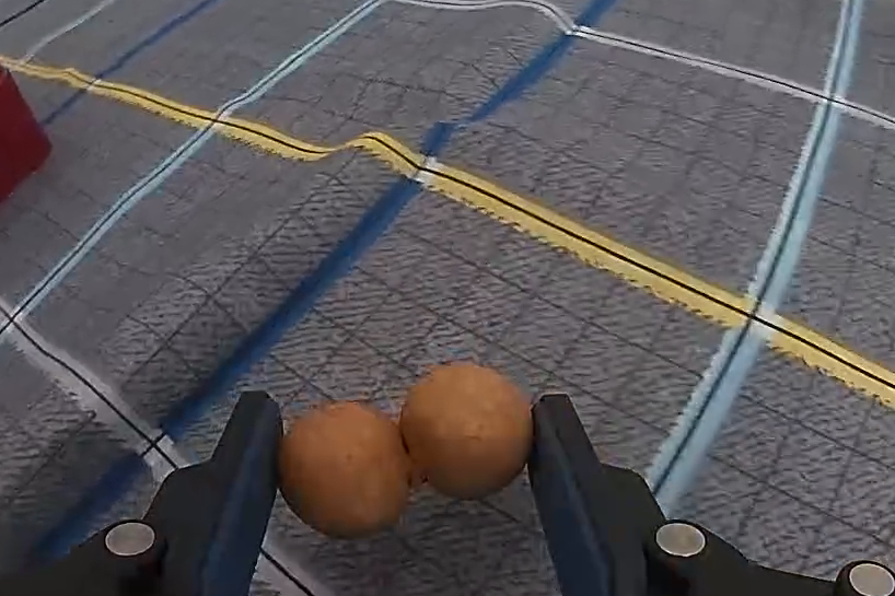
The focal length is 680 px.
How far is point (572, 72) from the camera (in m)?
0.235
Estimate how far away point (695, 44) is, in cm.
23.5
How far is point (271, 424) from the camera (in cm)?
11.5
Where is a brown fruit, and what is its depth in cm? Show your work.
Location: (467, 418)
Opposite edges: (466, 363), (466, 498)
Span in pixels = 498 - 363 = 135 px
True span ≈ 2.4 cm
Depth = focal length × true span / span in pixels = 680 × 2.4 / 135 = 12.1 cm
